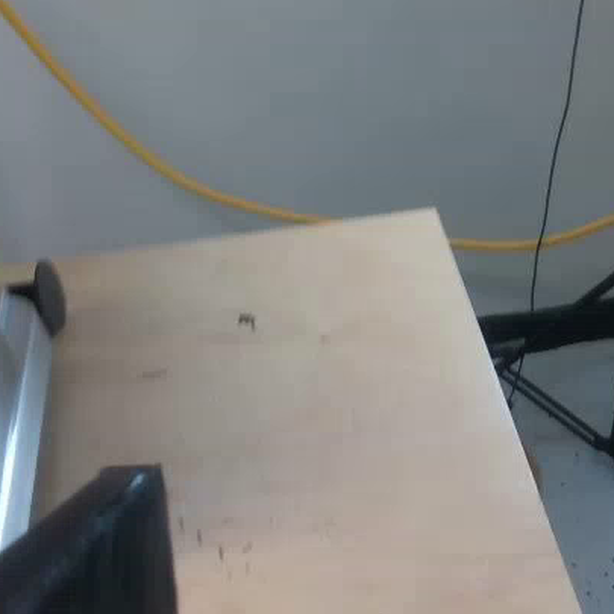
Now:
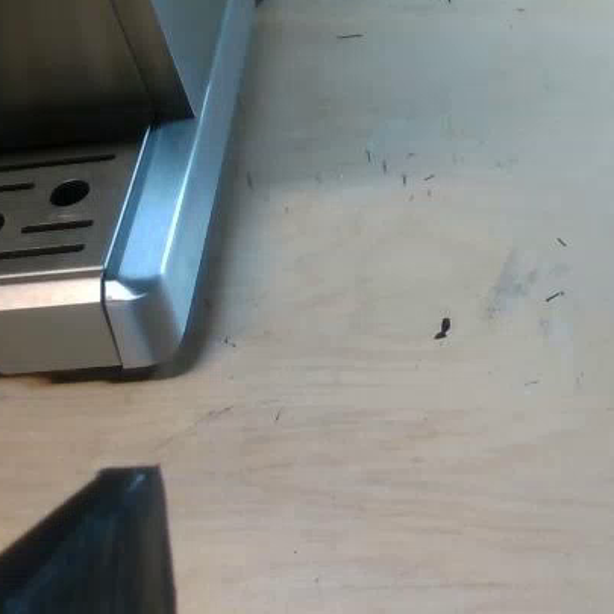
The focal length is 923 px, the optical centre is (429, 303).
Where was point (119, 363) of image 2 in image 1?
out of view
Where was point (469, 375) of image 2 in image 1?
out of view
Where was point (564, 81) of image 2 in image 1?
[371, 420]
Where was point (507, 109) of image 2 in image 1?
[319, 457]
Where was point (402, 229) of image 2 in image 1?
out of view
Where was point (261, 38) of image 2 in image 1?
[59, 379]
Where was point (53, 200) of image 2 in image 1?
out of view
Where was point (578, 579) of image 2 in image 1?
out of view
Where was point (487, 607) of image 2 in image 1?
out of view
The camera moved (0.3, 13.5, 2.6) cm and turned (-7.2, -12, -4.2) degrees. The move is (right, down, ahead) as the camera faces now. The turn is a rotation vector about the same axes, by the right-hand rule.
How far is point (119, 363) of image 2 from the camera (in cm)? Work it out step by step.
Same point in image 1: out of view, so can't triangulate
Depth by eye ≈ 42.4 cm
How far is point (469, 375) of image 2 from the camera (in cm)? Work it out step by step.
Same point in image 1: out of view, so can't triangulate
Depth by eye ≈ 41.9 cm
